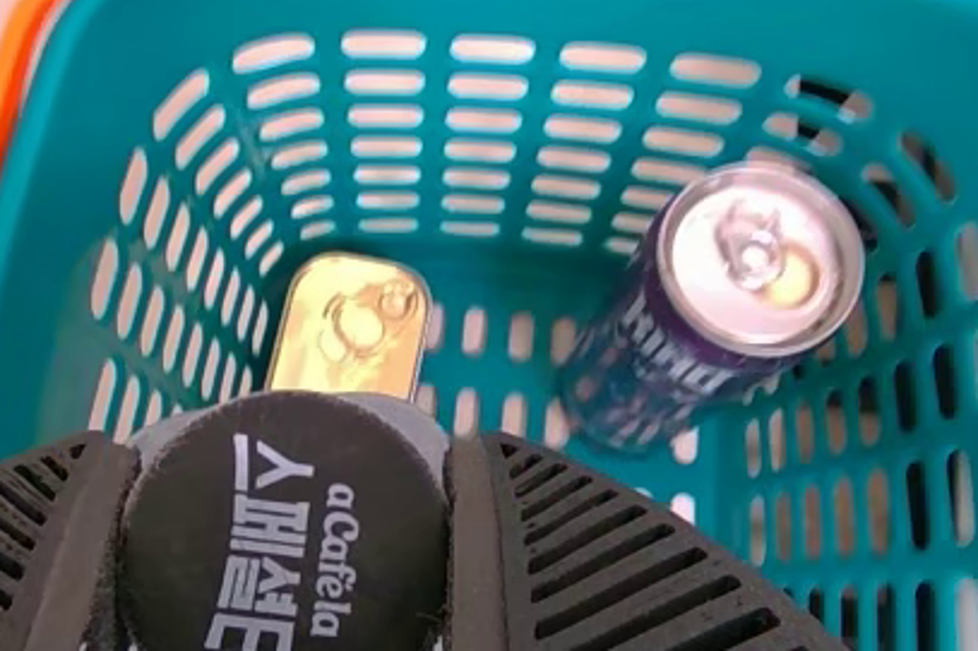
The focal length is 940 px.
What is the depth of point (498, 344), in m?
0.410
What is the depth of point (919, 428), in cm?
26.6
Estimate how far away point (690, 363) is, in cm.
26.5
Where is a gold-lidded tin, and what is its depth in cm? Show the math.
Pixel: (354, 313)
Endpoints: (282, 317), (425, 334)
Size in pixels = √((425 − 282)² + (334 − 317)²) = 144 px
True size ≈ 5.6 cm
Distance = focal length × true size ÷ size in pixels = 940 × 5.6 ÷ 144 = 36.6 cm
